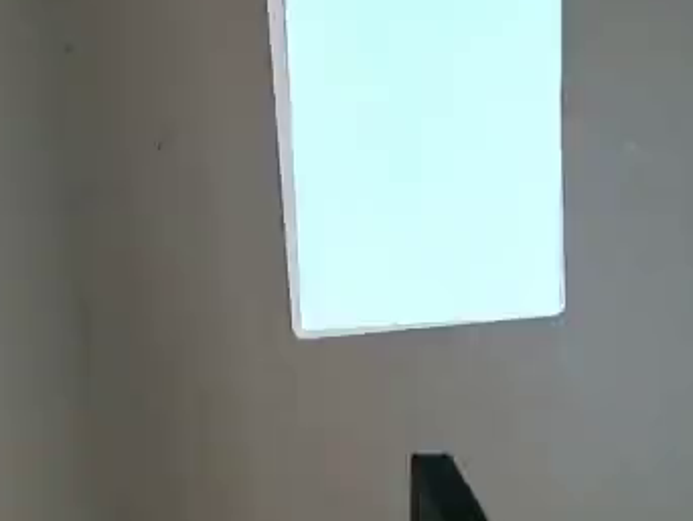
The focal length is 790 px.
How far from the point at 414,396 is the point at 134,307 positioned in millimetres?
239

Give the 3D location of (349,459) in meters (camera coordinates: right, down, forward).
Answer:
(0.000, 0.163, 0.672)

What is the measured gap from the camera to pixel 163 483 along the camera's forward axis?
64.9 cm

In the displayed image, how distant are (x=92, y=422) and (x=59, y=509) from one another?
0.08 meters

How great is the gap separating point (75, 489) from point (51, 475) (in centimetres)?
2.3

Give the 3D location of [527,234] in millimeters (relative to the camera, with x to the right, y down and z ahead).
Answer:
(142, -22, 652)

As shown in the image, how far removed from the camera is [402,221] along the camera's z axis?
2.075 ft

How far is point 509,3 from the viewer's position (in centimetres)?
60.6

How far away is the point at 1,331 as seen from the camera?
598mm

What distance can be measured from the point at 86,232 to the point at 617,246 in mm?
423

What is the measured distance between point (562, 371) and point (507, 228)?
0.13m

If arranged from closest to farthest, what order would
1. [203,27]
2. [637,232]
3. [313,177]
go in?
1. [203,27]
2. [313,177]
3. [637,232]

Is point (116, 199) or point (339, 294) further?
point (339, 294)

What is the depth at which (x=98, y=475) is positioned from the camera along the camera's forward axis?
638mm

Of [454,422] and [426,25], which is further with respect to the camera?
[454,422]

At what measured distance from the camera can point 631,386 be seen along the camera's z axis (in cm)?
69.7

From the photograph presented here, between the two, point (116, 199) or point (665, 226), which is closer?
point (116, 199)

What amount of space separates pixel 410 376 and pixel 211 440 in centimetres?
17.0

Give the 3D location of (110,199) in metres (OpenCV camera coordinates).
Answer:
(-0.183, -0.046, 0.589)

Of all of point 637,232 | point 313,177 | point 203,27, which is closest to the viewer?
point 203,27

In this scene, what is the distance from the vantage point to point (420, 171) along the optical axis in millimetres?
625

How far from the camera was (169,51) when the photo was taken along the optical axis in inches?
22.48

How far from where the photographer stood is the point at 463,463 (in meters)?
0.69
